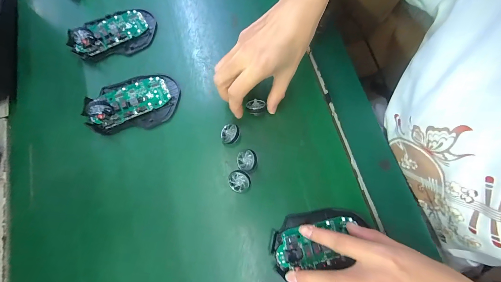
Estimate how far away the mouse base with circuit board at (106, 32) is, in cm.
32.8
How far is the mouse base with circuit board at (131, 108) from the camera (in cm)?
29.2
